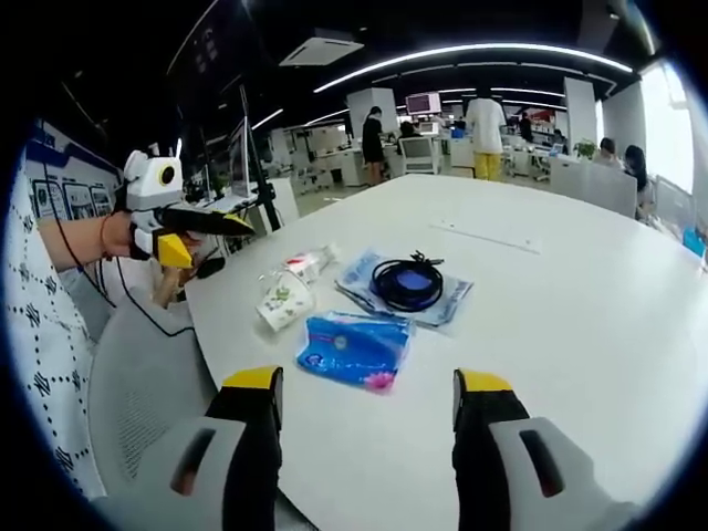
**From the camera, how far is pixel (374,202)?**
about 81.6 centimeters

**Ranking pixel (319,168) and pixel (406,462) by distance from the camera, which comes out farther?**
pixel (319,168)

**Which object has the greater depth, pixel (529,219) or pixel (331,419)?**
pixel (529,219)

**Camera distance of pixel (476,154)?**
about 216.4 centimeters

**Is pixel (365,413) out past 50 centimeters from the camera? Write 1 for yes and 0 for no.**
0

